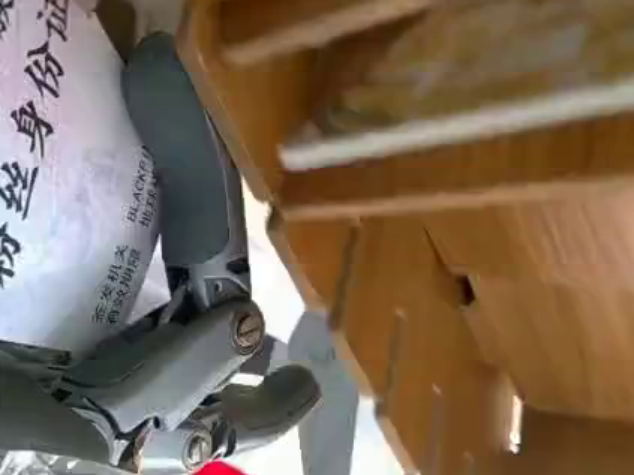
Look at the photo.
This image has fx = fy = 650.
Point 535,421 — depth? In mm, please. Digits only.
191
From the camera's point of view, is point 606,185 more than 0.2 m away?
no
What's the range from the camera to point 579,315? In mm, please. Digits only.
162
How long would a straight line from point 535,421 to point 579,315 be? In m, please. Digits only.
0.043
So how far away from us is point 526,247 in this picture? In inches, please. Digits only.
5.7
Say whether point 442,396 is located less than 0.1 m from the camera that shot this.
no
